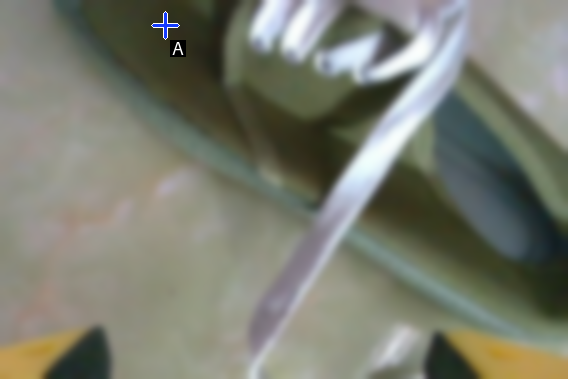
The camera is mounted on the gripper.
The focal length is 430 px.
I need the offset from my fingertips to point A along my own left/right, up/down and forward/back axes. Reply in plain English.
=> In the end effector's own frame, reaching point A takes a move of 35 mm to the left, 50 mm up and 81 mm forward.
